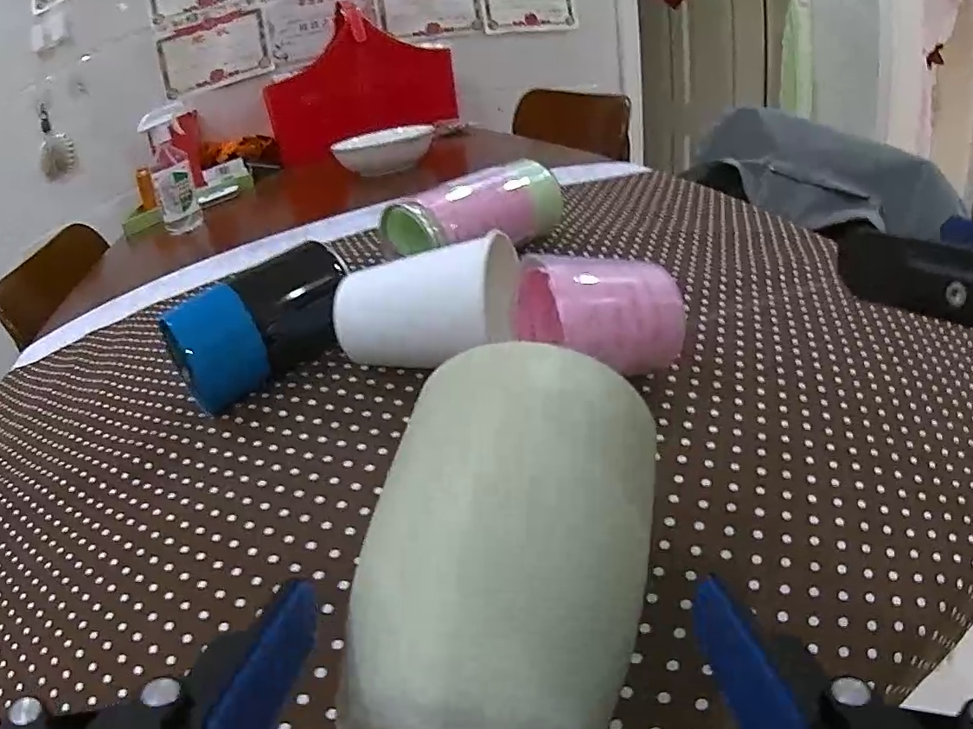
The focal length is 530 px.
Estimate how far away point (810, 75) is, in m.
1.47
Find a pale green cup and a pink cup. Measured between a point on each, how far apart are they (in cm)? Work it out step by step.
Pale green cup: at (498, 553), depth ≈ 10.9 cm
Pink cup: at (602, 319), depth ≈ 22.6 cm
Gap in the image plane ≈ 8.8 cm
Depth gap = 22.6 − 10.9 = 11.7 cm
Distance = √(gap in the image plane² + depth gap²) = √(8.8² + 11.7²) = 14.6 cm
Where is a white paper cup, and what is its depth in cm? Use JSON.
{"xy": [420, 315], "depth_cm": 24.6}
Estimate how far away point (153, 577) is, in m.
0.19
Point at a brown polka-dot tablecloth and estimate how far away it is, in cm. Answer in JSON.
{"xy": [109, 509], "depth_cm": 22.8}
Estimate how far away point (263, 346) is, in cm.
26.6
